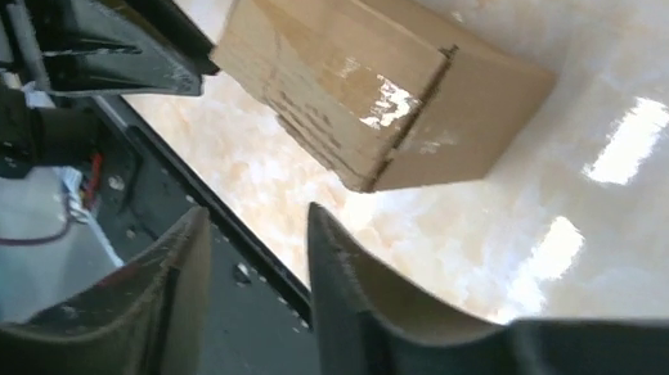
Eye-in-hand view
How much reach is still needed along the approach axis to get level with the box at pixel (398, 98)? 4.6 cm.
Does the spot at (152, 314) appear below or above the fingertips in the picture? Below.
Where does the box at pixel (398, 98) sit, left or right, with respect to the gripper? Right.
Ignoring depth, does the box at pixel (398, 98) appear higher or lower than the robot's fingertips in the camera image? Higher.
